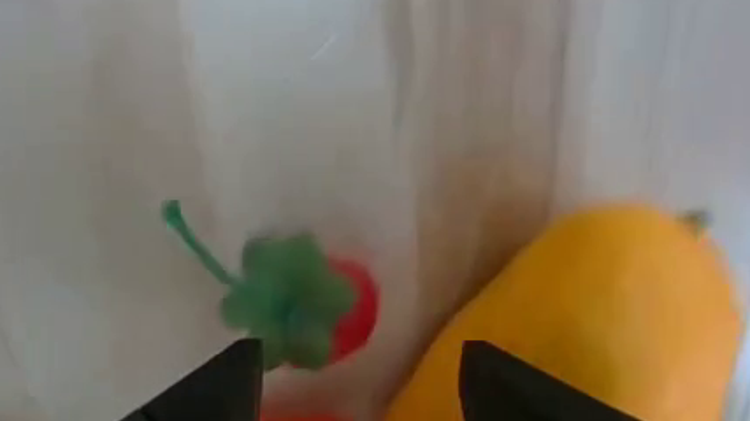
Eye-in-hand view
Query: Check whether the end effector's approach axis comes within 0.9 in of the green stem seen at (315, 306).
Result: Yes
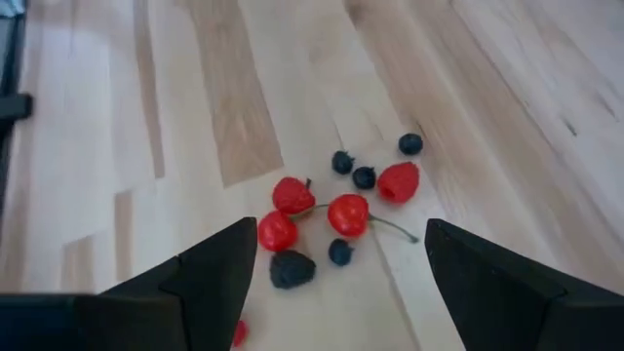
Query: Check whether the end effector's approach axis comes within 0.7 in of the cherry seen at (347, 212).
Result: No
